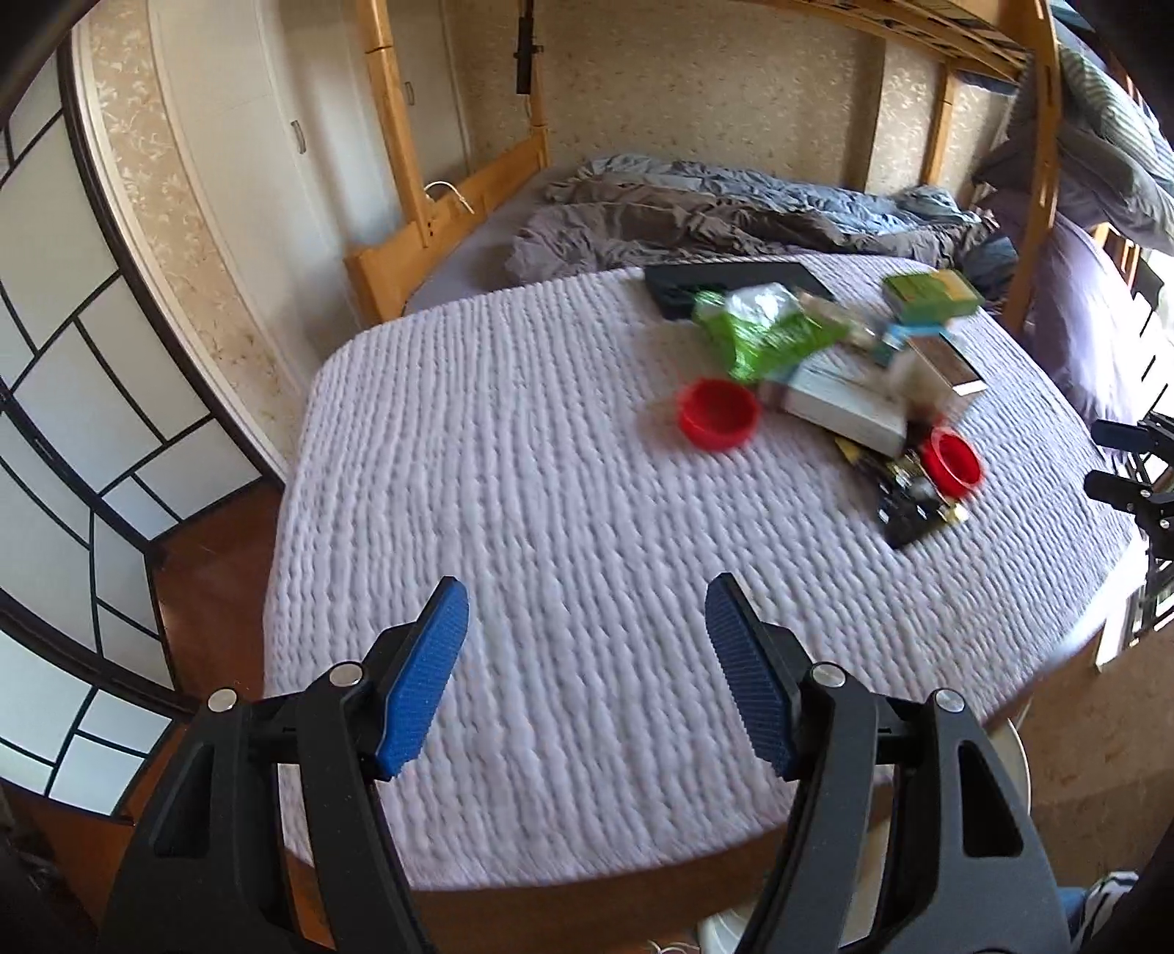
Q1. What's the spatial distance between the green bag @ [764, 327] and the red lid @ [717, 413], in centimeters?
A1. It's about 6.9 centimeters.

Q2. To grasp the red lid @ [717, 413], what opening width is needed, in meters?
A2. roughly 0.046 meters

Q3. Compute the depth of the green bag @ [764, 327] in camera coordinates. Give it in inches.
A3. 10.0 inches from the camera.

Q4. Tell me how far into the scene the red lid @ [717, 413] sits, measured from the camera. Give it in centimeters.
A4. 24.5 centimeters, roughly.

